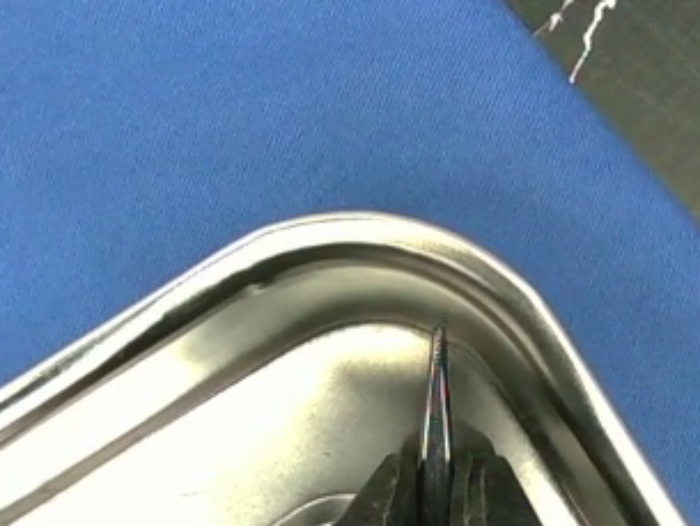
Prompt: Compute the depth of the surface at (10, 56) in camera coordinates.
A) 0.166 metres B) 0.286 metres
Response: A)

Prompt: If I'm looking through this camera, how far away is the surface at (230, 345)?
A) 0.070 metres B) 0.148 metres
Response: B)

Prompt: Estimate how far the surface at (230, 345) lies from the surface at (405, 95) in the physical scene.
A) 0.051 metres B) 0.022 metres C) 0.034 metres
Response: A)

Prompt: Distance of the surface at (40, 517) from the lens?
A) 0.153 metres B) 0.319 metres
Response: A)

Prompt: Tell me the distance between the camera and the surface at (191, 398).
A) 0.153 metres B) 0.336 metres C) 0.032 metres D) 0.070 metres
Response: A)

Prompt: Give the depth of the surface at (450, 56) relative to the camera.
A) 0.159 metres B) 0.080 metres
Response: A)

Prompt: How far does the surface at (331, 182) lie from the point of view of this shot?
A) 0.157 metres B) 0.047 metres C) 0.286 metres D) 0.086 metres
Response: A)

